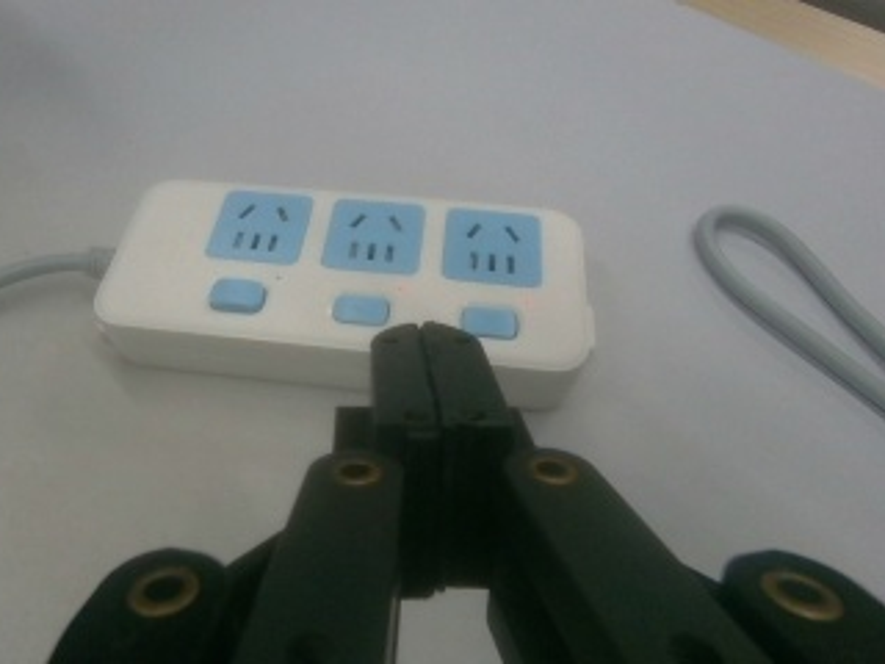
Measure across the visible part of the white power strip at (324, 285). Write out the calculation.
Physical size: about 16.5 cm
Endpoints: (114, 262), (589, 315)
Size in the image = sqrt((589 - 114)^2 + (315 - 262)^2) = 478 px
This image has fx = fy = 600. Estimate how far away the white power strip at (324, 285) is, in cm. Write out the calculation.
Distance from the camera = focal length * physical size / size in the image = 600 * 16.5 / 478 = 20.7 cm
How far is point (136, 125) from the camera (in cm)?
29.8
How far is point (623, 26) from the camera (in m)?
0.337
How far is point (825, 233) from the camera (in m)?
0.251
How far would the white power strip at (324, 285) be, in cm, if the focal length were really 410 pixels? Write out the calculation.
Distance from the camera = focal length * physical size / size in the image = 410 * 16.5 / 478 = 14.2 cm
